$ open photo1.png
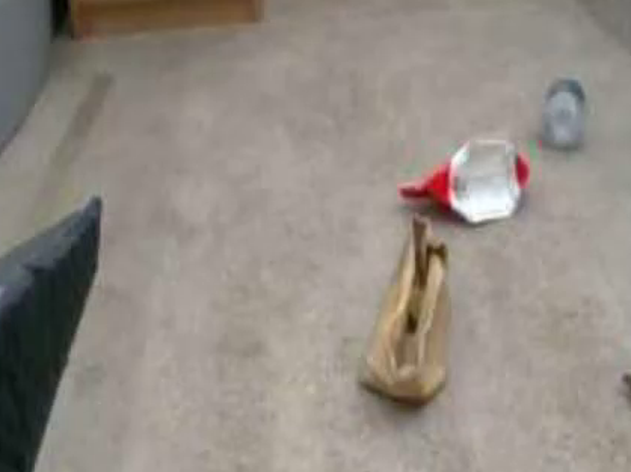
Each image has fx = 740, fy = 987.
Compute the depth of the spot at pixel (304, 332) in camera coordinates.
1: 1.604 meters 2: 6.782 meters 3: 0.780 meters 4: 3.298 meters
3
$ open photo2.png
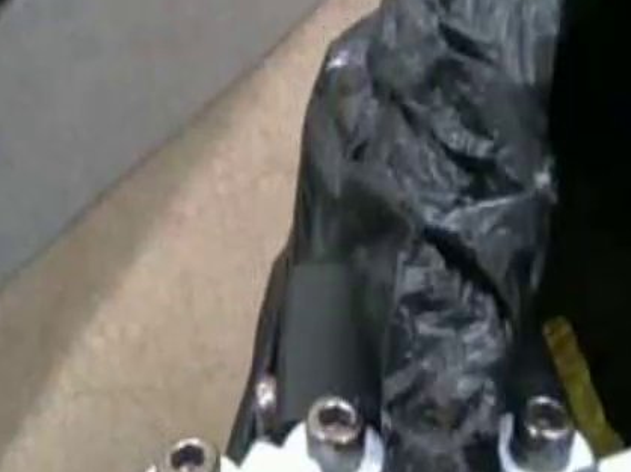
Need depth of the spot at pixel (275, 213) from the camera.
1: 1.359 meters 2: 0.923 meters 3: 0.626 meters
3
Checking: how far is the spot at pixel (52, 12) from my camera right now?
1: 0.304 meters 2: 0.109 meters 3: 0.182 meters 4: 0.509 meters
4
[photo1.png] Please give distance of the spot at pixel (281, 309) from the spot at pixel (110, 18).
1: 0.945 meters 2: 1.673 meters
1
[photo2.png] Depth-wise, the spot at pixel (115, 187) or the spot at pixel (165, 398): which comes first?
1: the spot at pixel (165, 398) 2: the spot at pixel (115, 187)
1
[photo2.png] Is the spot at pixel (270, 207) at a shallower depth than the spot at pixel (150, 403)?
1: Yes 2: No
2
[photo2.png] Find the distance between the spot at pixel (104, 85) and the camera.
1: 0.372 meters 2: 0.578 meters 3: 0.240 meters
2
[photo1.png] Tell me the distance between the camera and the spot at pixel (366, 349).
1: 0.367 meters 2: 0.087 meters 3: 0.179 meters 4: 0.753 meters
4
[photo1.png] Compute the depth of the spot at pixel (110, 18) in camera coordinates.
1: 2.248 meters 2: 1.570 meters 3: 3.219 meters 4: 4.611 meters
2
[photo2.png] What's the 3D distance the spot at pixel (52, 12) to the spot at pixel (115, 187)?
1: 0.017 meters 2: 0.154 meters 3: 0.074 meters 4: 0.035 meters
2
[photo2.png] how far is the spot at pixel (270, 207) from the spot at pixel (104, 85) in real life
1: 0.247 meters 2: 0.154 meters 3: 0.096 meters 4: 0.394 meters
2
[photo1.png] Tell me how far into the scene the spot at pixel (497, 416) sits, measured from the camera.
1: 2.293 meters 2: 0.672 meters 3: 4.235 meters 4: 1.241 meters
2
